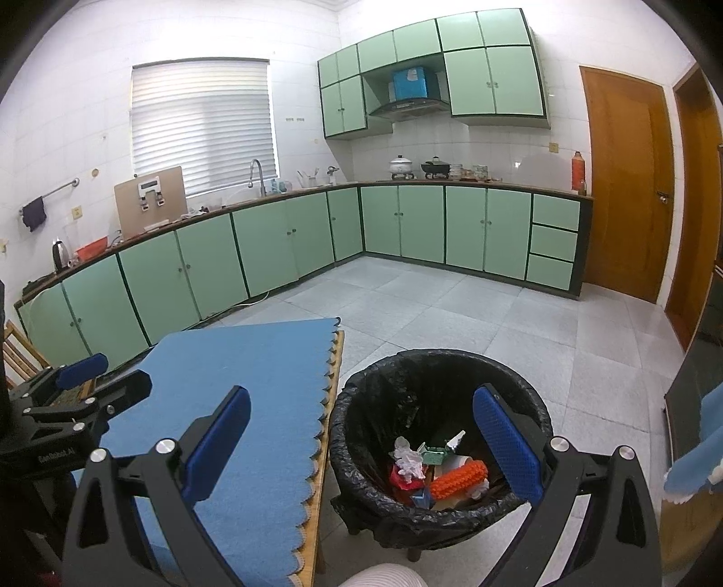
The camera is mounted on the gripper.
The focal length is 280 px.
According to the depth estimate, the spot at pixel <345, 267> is 267.9 cm from the camera.
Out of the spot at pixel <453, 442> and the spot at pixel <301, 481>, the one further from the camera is the spot at pixel <453, 442>.
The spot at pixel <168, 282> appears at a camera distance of 152.3 cm.
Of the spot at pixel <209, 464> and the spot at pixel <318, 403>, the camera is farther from the spot at pixel <318, 403>.
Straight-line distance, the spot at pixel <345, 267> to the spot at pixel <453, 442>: 232.7 cm.
